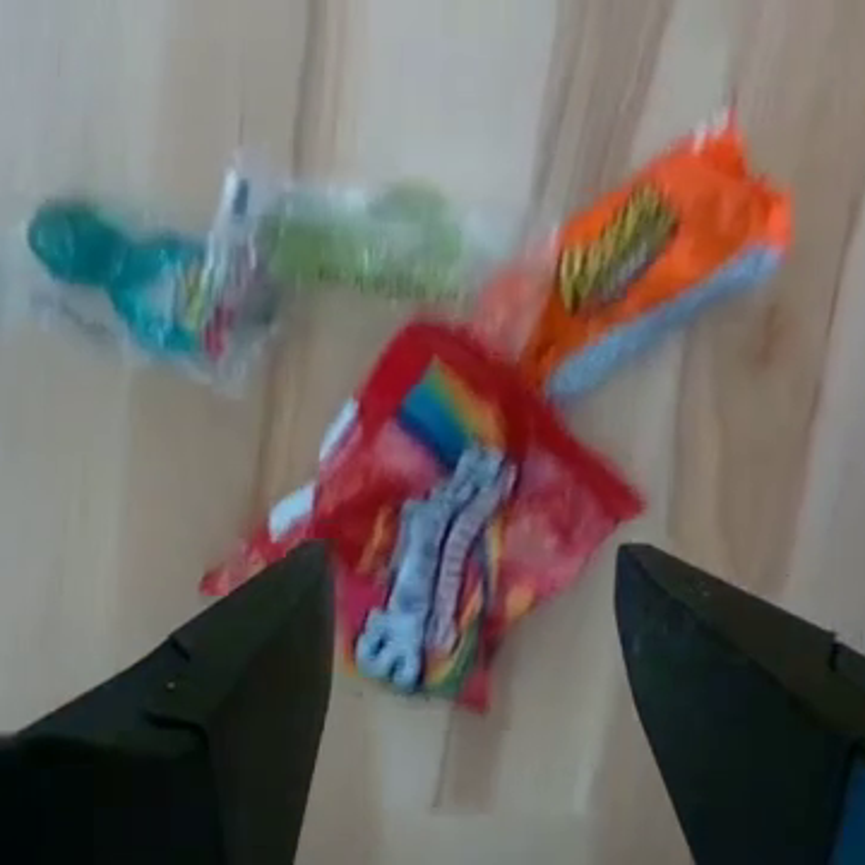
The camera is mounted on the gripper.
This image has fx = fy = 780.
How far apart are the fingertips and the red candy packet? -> 2.6 inches
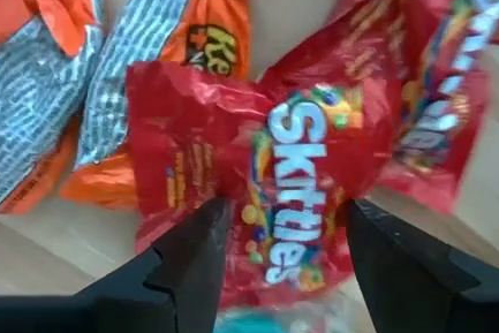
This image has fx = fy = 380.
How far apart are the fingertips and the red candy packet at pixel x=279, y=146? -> 1.0 inches
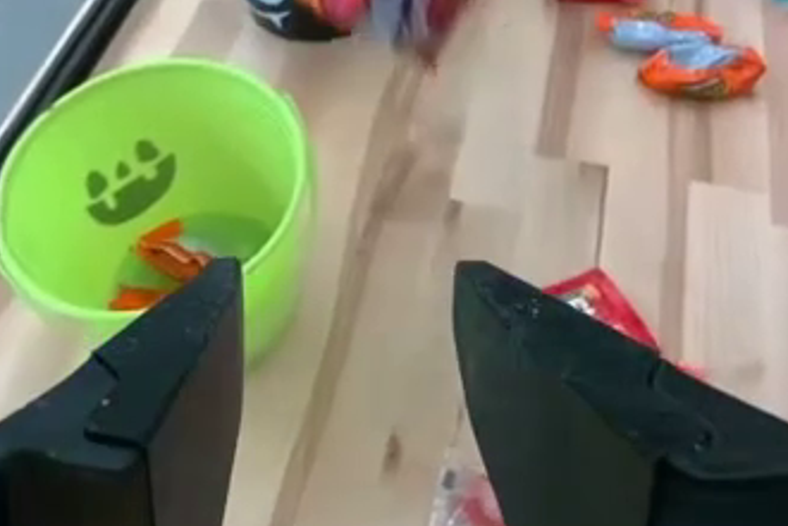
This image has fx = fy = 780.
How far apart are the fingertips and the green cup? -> 13.3 inches
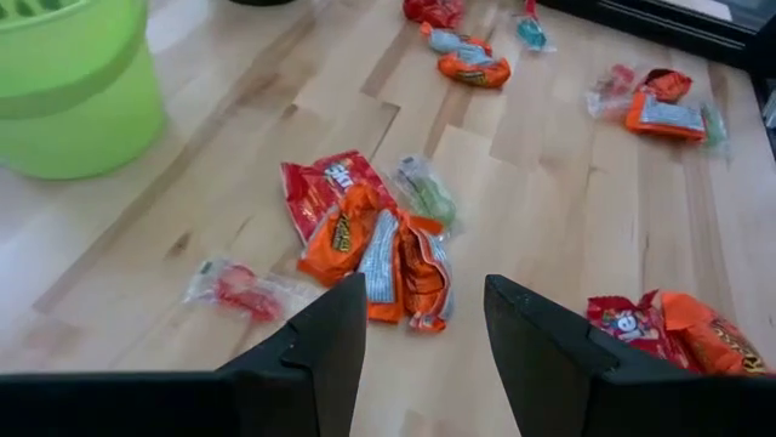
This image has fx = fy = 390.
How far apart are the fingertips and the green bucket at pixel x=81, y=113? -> 9.4 inches
